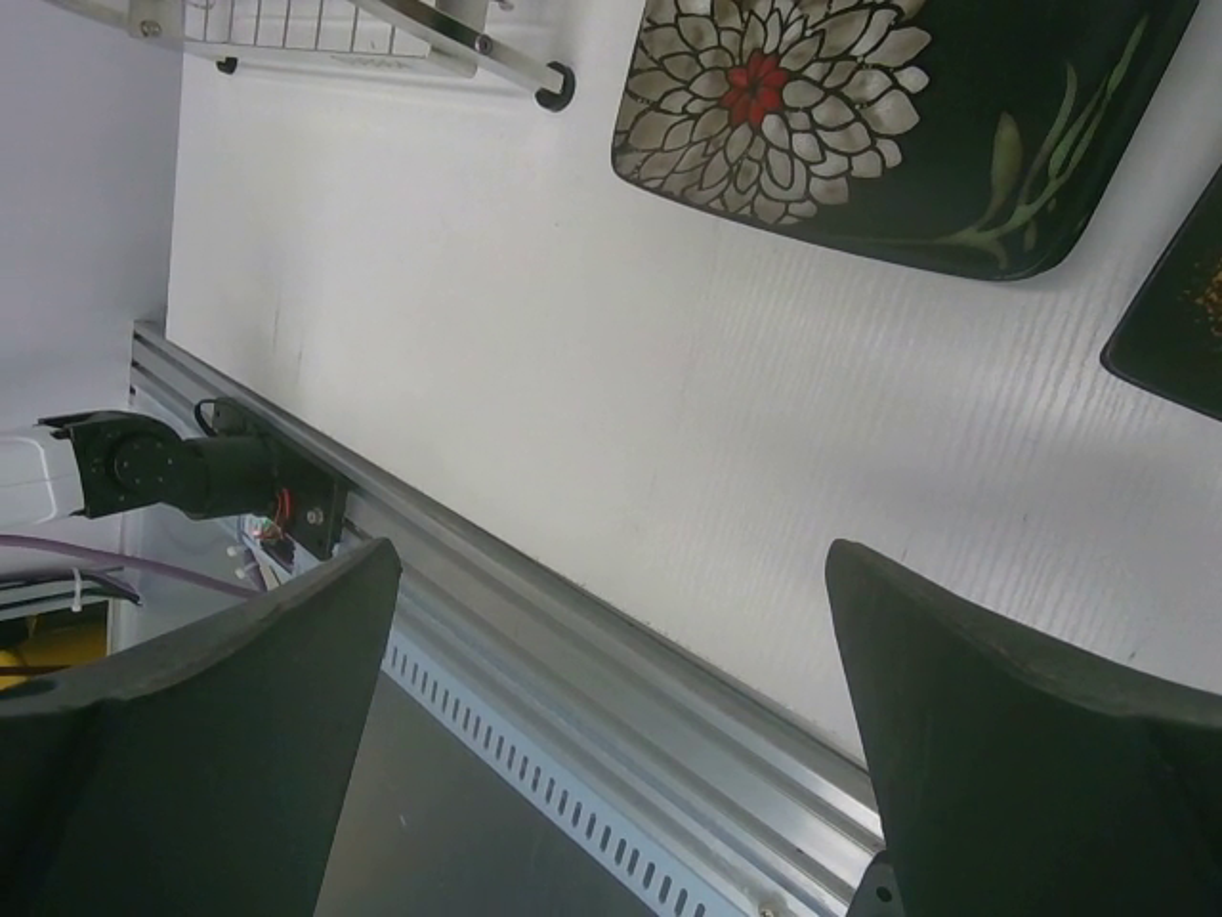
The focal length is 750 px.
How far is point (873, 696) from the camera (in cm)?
12.4
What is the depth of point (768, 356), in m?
0.333
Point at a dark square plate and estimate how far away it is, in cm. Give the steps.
Location: (936, 134)
Endpoints: (615, 140), (1129, 140)
Size in the image = 1129 − 615 = 514 px
Actual size ≈ 19.4 cm
Distance from the camera = focal length × actual size / size in the image = 750 × 19.4 / 514 = 28.3 cm
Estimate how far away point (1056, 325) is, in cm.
26.2
